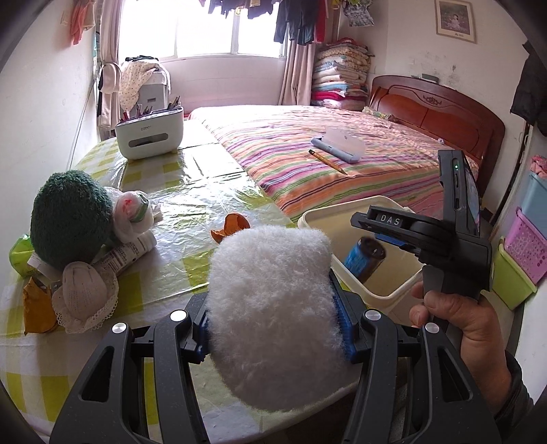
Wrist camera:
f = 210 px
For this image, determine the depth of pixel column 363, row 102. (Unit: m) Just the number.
2.25
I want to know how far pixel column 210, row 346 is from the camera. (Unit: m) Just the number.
0.07
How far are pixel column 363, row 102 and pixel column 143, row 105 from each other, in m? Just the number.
2.58
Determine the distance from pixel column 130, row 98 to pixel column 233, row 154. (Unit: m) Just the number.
1.75
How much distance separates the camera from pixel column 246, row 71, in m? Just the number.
2.24
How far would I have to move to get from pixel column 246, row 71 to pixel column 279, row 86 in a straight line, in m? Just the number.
0.53
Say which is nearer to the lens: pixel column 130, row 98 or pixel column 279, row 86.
pixel column 130, row 98
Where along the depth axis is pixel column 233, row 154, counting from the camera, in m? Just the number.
0.57
